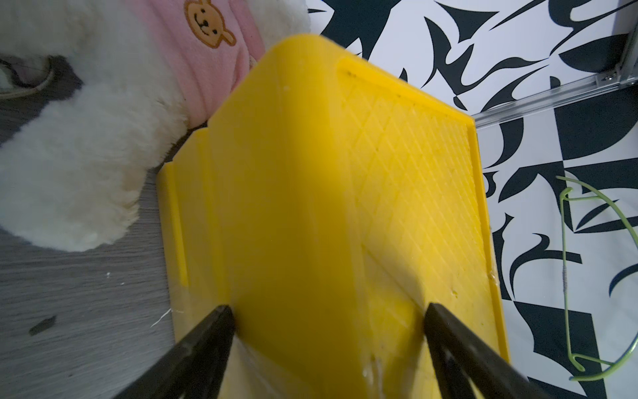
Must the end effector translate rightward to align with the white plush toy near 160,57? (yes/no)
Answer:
No
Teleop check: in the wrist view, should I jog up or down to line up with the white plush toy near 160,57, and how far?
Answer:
Move 97 mm up.
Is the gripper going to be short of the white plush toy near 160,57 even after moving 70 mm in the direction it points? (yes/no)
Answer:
Yes
